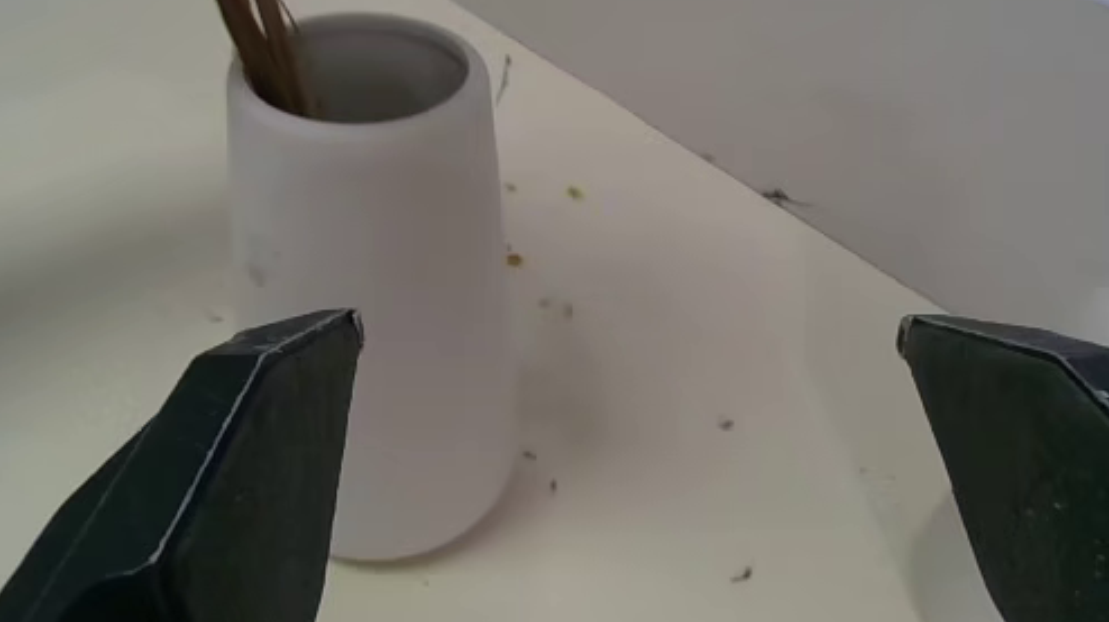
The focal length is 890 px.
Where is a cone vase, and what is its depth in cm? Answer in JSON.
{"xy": [378, 295], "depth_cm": 20.0}
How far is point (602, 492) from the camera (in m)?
0.284
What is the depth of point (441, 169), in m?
0.189
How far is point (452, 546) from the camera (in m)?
0.263
